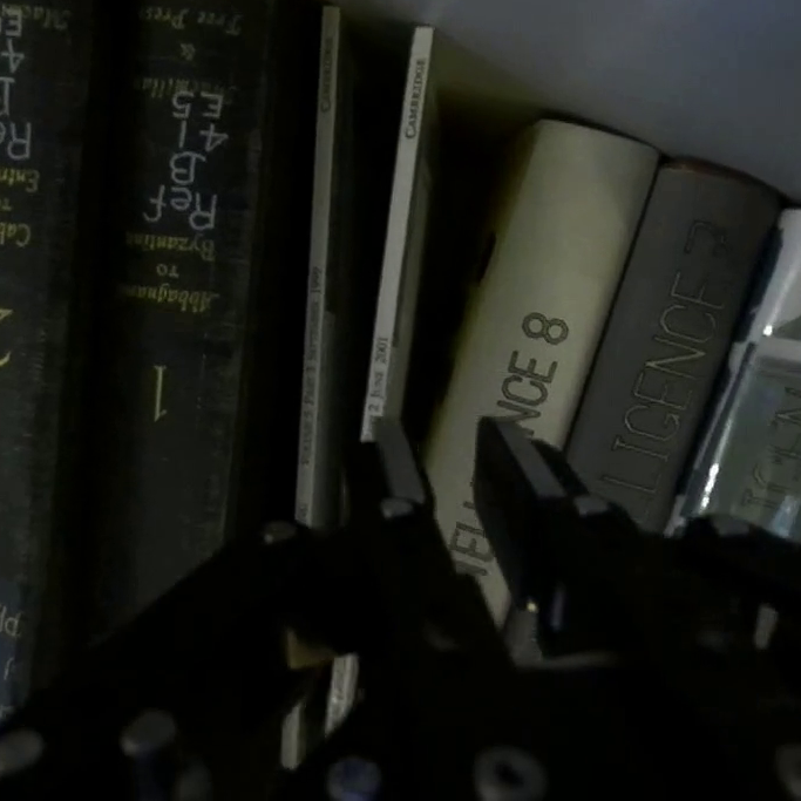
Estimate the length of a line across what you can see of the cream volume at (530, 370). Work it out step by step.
Physical size ≈ 4.3 cm
Edges: (458, 346), (581, 387)
Apparent size = √((581 − 458)² + (387 − 346)²) = 130 px
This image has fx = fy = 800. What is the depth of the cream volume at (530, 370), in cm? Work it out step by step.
Depth = focal length × physical size / apparent size = 800 × 4.3 / 130 = 26.5 cm
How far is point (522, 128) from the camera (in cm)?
29.5
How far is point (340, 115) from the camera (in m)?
0.258
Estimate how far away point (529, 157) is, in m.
0.271
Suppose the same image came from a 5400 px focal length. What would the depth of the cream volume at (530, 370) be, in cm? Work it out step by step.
Depth = focal length × physical size / apparent size = 5400 × 4.3 / 130 = 178.6 cm
